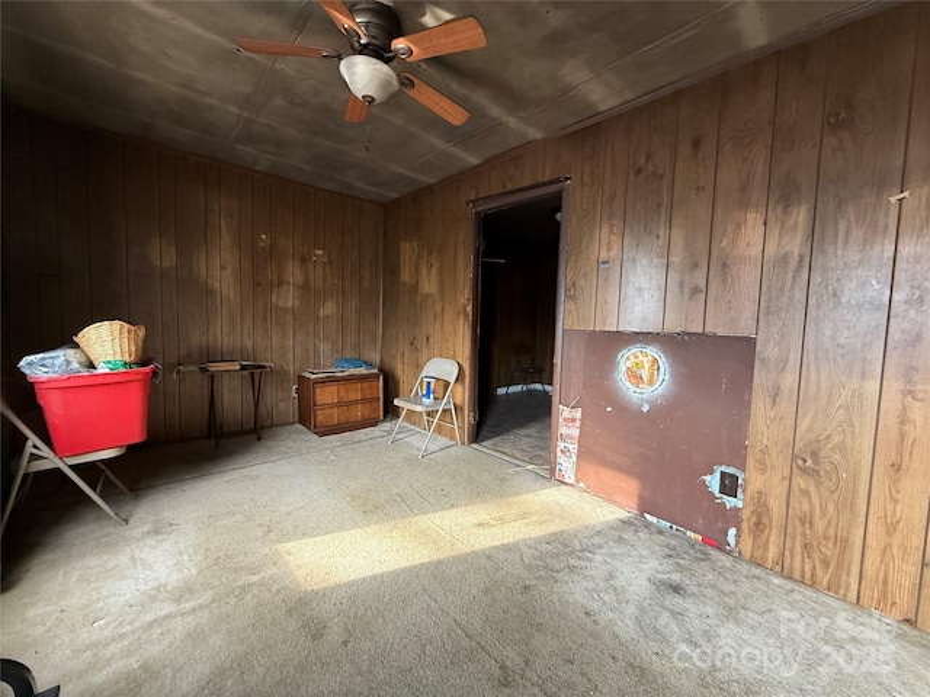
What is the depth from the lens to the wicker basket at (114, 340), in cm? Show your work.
Edge pixels: (73, 339), (145, 336)
True span across the view ≈ 34.5 cm
Span in pixels = √((145 − 73)² + (339 − 336)²) = 72 px
Focal length ≈ 380 px
Depth = focal length × true span ÷ span in pixels = 380 × 34.5 ÷ 72 = 182.1 cm
